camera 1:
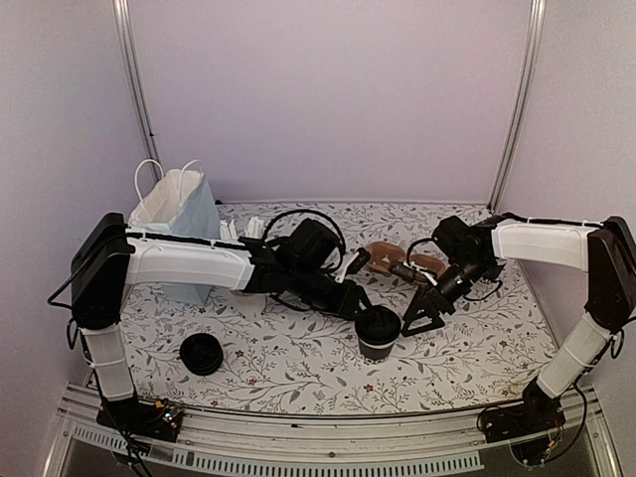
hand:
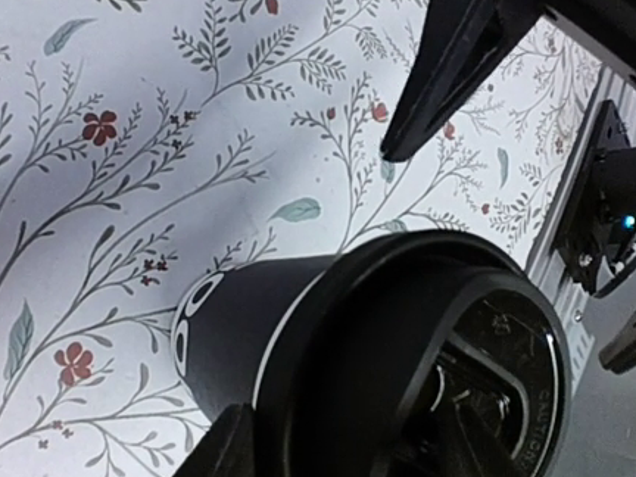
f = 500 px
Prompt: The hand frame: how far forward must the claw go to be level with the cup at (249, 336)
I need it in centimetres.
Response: 3 cm

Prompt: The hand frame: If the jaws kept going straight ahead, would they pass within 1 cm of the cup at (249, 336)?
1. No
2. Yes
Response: 1

